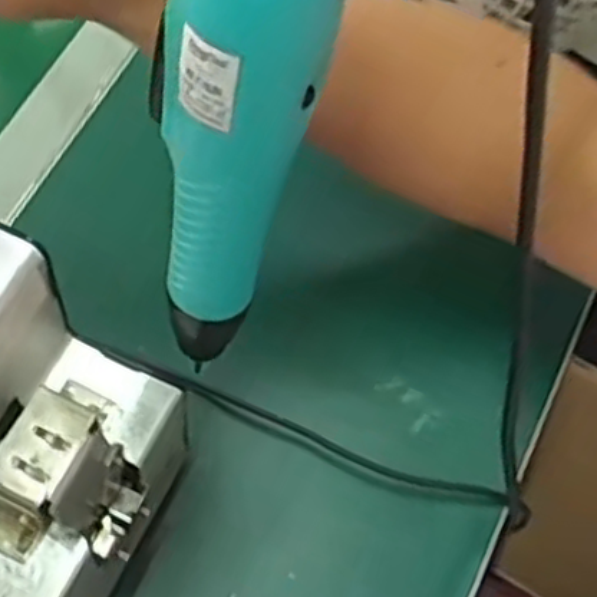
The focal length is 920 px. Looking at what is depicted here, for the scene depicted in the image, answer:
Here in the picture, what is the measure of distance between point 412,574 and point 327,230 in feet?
0.70

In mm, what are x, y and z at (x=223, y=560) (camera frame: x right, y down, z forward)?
(-35, 121, 413)

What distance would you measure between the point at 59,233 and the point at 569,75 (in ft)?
0.81

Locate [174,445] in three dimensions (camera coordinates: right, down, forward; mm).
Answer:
(-57, 68, 412)

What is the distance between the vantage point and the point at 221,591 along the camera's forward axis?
0.41 m

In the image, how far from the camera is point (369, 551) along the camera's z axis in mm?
426

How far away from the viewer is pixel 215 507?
428 mm

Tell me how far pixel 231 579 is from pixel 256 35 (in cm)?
26.9

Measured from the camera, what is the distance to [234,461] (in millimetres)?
440

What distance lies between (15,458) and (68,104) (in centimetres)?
28.1

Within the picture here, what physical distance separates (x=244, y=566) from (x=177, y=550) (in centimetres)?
3.2

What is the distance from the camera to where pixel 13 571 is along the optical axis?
0.33m

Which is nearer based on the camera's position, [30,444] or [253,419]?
[30,444]

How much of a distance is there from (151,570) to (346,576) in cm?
9.0

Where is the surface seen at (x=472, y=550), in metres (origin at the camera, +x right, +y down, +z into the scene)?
(0.079, 0.117, 0.431)

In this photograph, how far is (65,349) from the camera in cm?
37.8

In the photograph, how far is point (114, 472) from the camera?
1.138 ft

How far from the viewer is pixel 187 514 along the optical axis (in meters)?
0.42

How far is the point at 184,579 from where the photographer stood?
1.336 ft
